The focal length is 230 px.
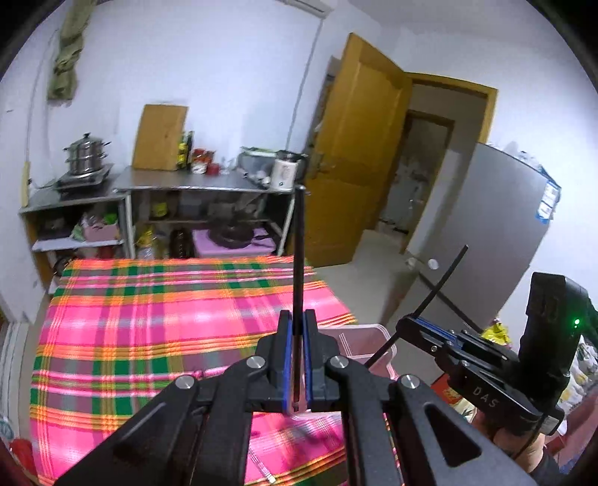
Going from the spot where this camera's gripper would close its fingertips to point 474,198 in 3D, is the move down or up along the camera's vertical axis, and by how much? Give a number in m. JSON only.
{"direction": "up", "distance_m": 0.302}

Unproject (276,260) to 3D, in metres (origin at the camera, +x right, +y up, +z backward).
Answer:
(-0.060, -0.009, -0.716)

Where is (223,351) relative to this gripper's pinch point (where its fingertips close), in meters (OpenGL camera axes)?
(-0.133, -0.142, -0.260)

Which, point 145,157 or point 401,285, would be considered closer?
point 145,157

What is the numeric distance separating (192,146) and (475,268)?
1.751 m

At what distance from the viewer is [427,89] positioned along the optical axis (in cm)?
214.6

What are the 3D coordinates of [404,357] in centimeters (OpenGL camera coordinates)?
(66.4, -61.2, -118.8)

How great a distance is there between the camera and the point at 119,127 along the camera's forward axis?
0.964 metres

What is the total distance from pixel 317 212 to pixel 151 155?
1.254m

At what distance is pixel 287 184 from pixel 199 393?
53.84 inches

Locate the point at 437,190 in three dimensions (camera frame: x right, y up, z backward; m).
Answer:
(1.780, 0.827, -2.397)

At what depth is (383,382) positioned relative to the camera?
6.9 centimetres

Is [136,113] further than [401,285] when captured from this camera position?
No

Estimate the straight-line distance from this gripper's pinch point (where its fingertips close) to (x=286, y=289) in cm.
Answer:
48.1

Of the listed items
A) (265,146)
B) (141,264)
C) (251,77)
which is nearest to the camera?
(141,264)

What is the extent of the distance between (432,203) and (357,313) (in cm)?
187.5

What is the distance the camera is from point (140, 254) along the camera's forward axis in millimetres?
1236

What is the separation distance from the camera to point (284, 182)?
1.330 meters

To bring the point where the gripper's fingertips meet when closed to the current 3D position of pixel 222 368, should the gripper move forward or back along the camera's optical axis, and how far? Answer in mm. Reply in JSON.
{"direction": "forward", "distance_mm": 231}

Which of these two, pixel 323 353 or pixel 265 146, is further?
pixel 265 146

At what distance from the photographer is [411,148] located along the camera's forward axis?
3017mm

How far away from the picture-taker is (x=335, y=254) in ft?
6.945

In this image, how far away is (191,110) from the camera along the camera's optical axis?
1.165 m

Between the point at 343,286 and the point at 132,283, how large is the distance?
66.59 inches

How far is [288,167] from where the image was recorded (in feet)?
4.193

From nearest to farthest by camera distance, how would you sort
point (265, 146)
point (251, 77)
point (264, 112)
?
point (251, 77) → point (264, 112) → point (265, 146)

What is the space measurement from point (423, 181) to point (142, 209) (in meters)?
4.095
